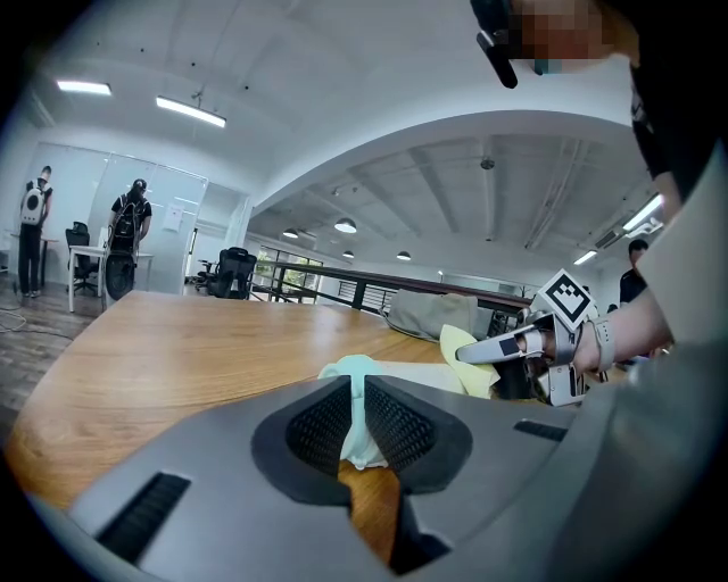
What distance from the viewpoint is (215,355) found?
21.3 cm

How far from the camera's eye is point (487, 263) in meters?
5.014

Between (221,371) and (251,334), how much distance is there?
153 millimetres

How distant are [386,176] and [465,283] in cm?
451.6

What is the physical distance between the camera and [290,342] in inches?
13.59

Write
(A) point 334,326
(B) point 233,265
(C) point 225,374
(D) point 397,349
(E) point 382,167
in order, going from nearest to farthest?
(C) point 225,374, (D) point 397,349, (A) point 334,326, (B) point 233,265, (E) point 382,167

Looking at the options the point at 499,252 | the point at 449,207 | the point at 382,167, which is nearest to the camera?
the point at 382,167

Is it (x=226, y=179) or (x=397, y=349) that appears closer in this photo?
(x=397, y=349)

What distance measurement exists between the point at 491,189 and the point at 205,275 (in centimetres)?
723.3

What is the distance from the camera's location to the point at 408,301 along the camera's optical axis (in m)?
0.683

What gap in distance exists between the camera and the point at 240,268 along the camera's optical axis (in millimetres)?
2073

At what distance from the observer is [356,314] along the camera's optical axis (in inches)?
32.91

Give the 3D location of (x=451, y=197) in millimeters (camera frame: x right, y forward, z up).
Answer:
(2297, 3756, 2402)

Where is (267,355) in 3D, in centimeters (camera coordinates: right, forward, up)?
(-16.1, 26.7, -11.2)

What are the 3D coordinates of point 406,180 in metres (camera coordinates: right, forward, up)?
(1.087, 3.585, 2.644)

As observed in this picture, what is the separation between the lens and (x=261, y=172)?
3.004 meters

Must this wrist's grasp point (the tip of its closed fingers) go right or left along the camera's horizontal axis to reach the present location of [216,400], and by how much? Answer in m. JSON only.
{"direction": "left", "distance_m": 0.164}

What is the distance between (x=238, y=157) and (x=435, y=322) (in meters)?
4.503

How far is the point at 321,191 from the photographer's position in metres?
4.745

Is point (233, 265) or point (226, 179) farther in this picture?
point (226, 179)

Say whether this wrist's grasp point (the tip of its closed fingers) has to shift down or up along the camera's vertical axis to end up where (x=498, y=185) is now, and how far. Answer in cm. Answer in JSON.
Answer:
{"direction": "up", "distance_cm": 231.2}

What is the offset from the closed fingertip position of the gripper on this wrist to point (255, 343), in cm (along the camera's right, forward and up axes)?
(-21.3, 18.5, -4.9)

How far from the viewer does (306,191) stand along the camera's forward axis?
464.8 cm

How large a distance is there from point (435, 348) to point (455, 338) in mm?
311

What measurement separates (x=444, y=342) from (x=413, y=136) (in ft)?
5.156

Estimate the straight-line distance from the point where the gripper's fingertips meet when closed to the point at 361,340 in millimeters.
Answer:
361

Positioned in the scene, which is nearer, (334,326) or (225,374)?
(225,374)
